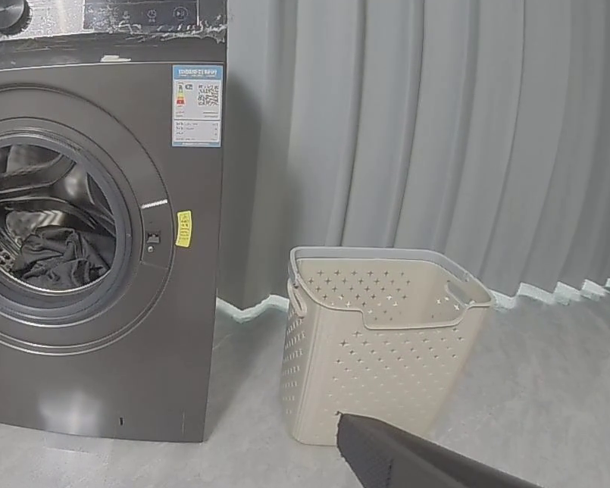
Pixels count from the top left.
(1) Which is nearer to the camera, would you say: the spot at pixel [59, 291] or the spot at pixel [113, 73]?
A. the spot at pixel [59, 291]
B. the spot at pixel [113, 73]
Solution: B
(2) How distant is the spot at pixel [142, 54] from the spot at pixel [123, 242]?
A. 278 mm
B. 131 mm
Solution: A
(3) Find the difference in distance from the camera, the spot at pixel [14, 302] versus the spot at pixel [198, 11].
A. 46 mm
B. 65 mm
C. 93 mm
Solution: C
